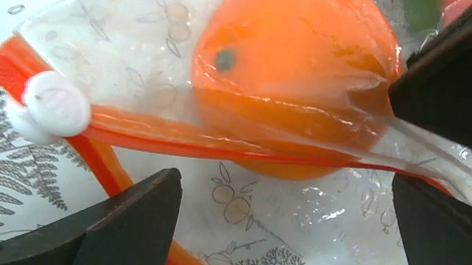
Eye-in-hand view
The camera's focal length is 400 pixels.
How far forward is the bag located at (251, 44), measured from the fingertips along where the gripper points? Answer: 2.8 centimetres
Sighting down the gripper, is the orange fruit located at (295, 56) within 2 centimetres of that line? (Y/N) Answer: N
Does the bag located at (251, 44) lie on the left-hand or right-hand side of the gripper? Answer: Left
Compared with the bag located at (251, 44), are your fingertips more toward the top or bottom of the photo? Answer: Bottom
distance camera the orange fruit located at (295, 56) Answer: 13.4 centimetres
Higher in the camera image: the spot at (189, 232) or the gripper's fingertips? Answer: The gripper's fingertips
